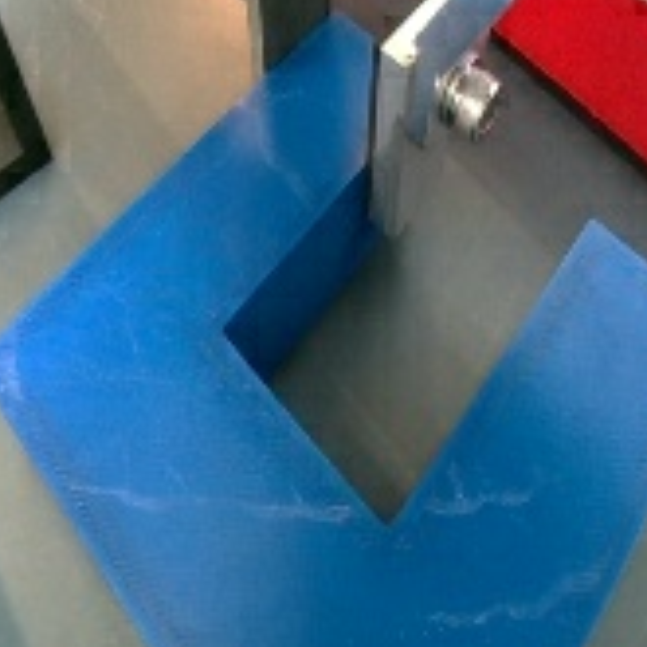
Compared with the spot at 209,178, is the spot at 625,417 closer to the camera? Yep
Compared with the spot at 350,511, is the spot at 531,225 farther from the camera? Yep
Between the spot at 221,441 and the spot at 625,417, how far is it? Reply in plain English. The estimated distance from the spot at 221,441 to the spot at 625,417 is 7.0 centimetres.
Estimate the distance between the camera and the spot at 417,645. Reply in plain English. In this image, the depth of the spot at 417,645 is roughly 9.5 centimetres.
